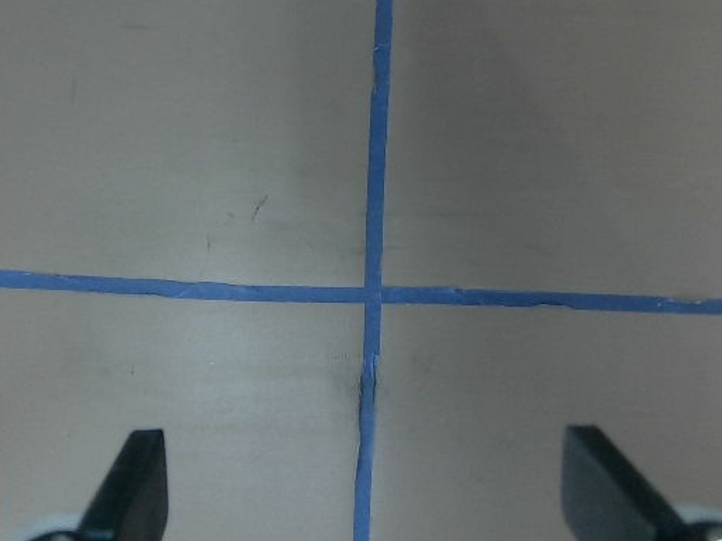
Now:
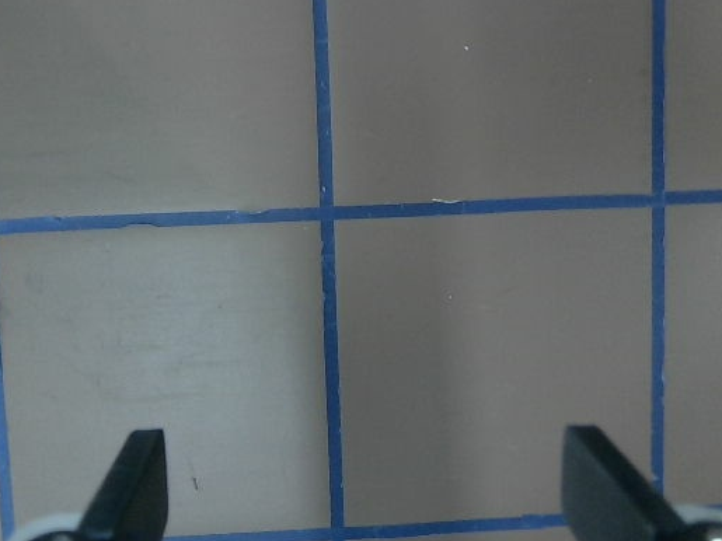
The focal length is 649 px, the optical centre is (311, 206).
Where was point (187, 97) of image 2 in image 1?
[629, 160]
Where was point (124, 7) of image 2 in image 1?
[568, 47]
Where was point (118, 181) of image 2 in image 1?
[533, 253]
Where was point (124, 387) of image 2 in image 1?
[507, 486]
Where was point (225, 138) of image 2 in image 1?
[667, 211]
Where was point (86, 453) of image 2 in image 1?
out of view
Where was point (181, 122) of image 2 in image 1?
[618, 190]
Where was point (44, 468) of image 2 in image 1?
out of view
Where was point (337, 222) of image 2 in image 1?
out of view
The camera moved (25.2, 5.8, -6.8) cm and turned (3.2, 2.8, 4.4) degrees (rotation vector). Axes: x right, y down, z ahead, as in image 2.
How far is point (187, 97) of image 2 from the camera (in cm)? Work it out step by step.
In image 1: (629, 160)
Lens distortion: small
Corrected for the turn = (629, 160) rotated by (-3.2, -2.8, -4.4) degrees = (587, 174)
Shift in x = 587 - 187 = 400 px
Pixels from centre = 587 - 311 = 276 px
Depth = (focal length * move right - pixels from centre * move ahead) / shift = (649 * 25.2 - 276 * (-6.8)) / 400 = (16354.8 - (-1876.8)) / 400 = 18231.6 / 400 = 45.6 cm
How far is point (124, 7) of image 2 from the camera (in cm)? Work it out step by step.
In image 1: (568, 47)
Lens distortion: small
Corrected for the turn = (568, 47) rotated by (-3.2, -2.8, -4.4) degrees = (518, 70)
Shift in x = 518 - 124 = 394 px
Pixels from centre = 518 - 311 = 207 px
Depth = (focal length * move right - pixels from centre * move ahead) / shift = (649 * 25.2 - 207 * (-6.8)) / 394 = (16354.8 - (-1407.6)) / 394 = 17762.4 / 394 = 45.1 cm
